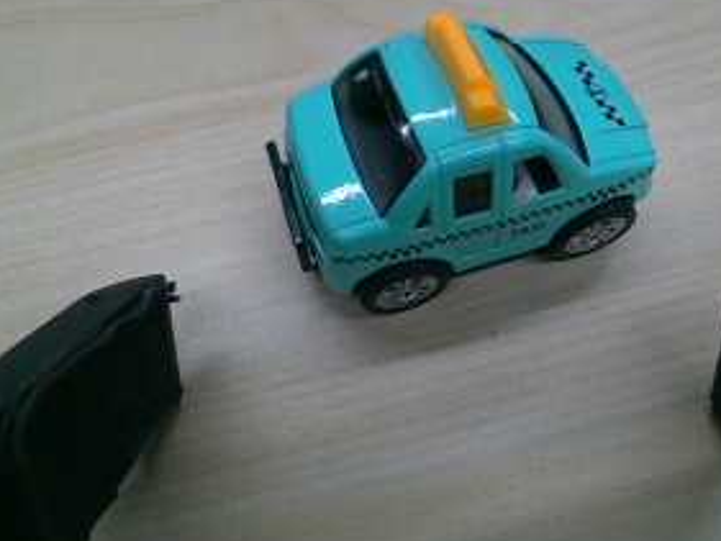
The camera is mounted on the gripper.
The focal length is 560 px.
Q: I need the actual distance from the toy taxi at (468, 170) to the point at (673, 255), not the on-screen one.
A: 5.3 centimeters.
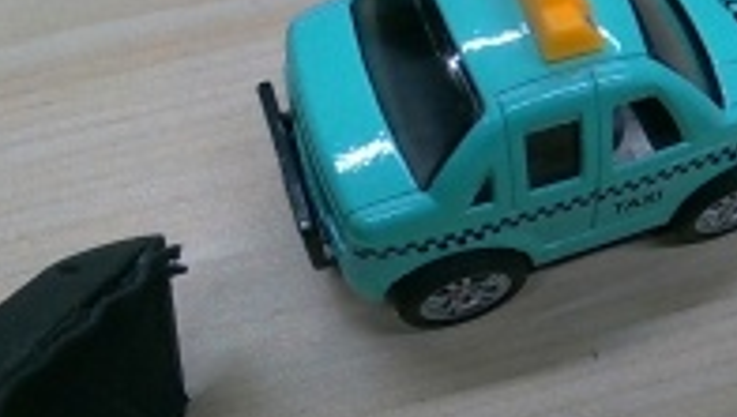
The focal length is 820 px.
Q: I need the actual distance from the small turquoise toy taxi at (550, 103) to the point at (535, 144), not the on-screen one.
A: 0.5 centimeters.
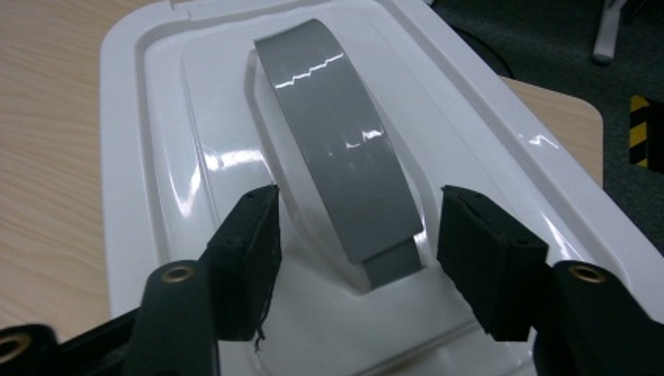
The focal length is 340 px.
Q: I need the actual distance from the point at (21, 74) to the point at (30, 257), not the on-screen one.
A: 21.8 centimeters.
